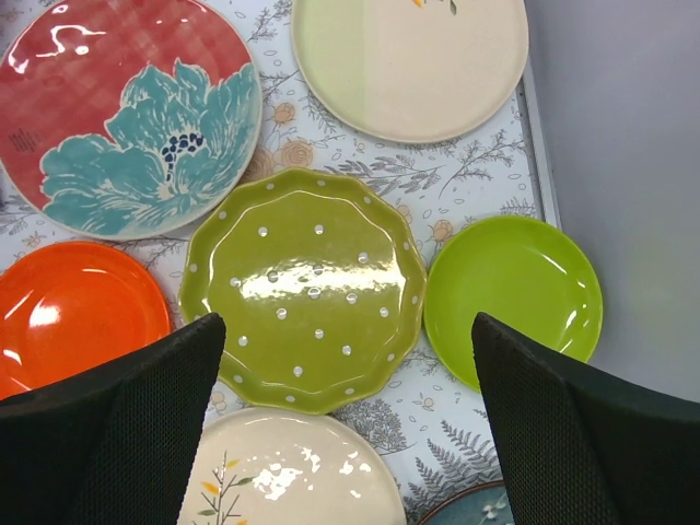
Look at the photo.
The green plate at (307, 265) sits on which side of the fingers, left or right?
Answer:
left
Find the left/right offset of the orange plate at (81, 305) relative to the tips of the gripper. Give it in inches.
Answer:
8.6 in to the left
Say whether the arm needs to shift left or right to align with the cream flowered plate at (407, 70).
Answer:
right
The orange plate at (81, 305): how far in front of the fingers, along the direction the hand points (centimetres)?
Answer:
11.7 cm
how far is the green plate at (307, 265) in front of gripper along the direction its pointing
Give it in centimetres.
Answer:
14.9 cm
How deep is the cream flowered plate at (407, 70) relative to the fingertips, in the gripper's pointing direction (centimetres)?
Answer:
29.5 cm
